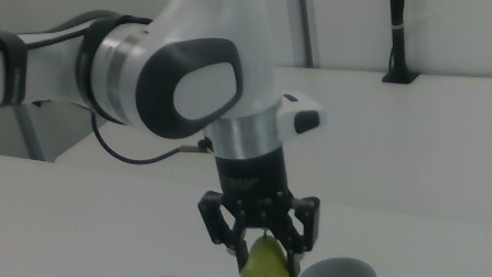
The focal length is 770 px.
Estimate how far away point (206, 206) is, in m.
0.882
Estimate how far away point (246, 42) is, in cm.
72.6
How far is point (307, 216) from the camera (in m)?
0.847
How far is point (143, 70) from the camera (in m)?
0.670
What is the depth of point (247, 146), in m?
0.783
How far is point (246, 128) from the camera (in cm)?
77.2
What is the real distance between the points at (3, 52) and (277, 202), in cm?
31.9
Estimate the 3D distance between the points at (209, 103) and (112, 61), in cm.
9.4
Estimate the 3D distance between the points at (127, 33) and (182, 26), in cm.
5.5
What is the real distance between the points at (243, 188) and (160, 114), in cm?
16.1
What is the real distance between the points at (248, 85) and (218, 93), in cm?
5.5
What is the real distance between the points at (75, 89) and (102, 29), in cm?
6.3
